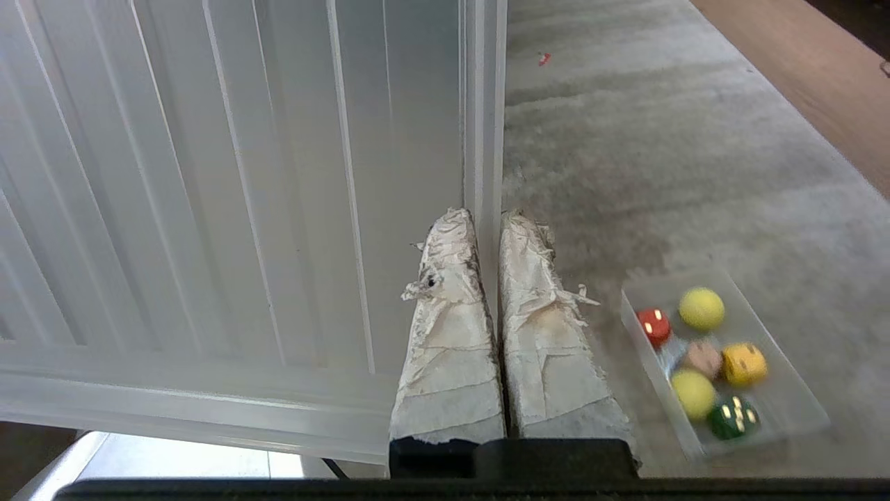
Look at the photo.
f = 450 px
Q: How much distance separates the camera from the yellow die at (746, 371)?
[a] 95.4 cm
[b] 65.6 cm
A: b
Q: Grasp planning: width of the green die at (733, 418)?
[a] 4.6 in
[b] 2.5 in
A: b
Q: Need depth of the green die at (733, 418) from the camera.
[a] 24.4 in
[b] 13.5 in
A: a
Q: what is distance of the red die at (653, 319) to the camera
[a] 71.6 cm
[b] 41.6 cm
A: a
